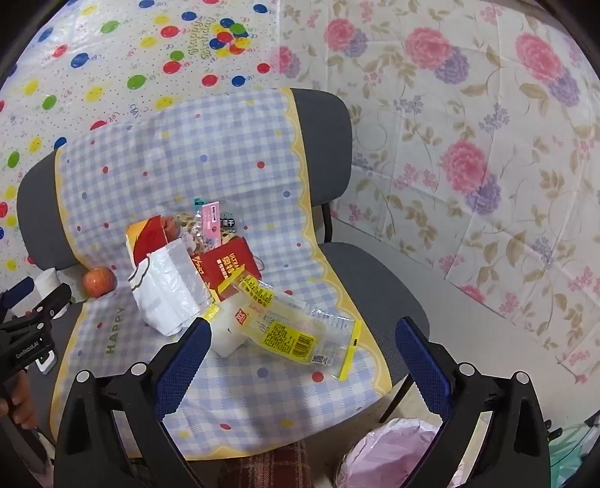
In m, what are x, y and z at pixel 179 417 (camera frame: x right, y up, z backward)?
(-0.160, -0.211, -0.214)

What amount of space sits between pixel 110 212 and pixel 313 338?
45.8 centimetres

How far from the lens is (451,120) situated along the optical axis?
33.6 cm

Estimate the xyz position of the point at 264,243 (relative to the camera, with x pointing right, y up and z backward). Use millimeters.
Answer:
(-86, 28, -512)

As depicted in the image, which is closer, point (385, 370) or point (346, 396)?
point (346, 396)

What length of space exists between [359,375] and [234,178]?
413 mm

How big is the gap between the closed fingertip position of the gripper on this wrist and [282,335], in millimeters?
199

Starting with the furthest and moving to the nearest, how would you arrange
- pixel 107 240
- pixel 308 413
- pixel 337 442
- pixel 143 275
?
pixel 337 442 > pixel 107 240 > pixel 143 275 > pixel 308 413

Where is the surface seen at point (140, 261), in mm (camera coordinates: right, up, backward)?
(-261, -8, -305)

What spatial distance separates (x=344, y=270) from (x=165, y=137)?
45.1 cm

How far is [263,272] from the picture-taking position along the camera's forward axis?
451 millimetres

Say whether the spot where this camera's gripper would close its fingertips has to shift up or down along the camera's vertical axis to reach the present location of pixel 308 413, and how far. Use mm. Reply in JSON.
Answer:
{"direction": "down", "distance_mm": 162}

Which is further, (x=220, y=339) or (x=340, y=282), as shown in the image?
(x=340, y=282)

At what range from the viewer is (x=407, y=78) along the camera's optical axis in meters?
0.35

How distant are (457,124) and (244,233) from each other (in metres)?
0.52

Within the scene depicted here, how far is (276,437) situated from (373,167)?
1.970 feet

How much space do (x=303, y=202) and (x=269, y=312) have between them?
266 mm

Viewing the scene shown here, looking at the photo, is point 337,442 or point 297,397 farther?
point 337,442

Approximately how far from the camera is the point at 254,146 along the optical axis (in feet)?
1.39

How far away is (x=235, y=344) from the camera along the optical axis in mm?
302

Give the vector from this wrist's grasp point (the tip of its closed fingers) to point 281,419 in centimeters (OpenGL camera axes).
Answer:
(-2.8, -16.8, -10.7)

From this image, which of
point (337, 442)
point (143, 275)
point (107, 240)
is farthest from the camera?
point (337, 442)

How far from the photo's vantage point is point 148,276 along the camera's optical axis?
28.9 cm

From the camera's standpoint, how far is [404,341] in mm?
95

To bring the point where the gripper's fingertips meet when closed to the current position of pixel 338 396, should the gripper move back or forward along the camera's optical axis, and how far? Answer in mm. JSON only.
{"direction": "forward", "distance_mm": 127}

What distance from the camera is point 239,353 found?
0.30 metres

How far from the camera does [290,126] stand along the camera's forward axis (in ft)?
1.40
